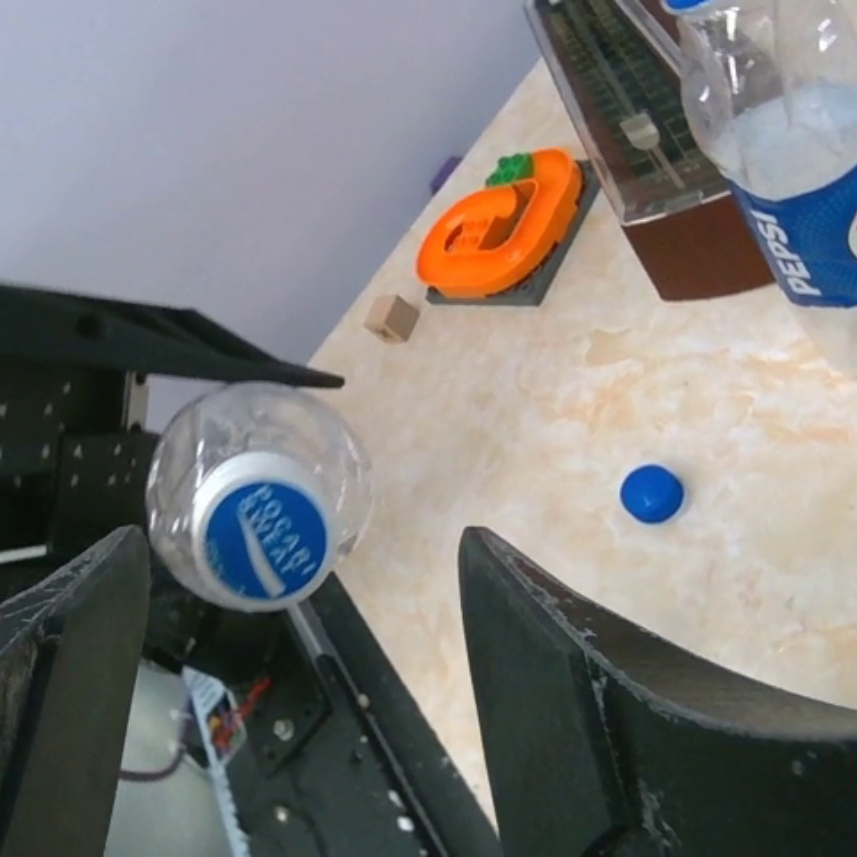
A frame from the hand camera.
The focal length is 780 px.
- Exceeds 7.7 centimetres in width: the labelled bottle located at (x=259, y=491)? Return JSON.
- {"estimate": false}
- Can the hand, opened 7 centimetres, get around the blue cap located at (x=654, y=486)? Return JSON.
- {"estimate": true}
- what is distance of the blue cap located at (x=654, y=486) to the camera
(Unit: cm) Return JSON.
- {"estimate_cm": 40.0}
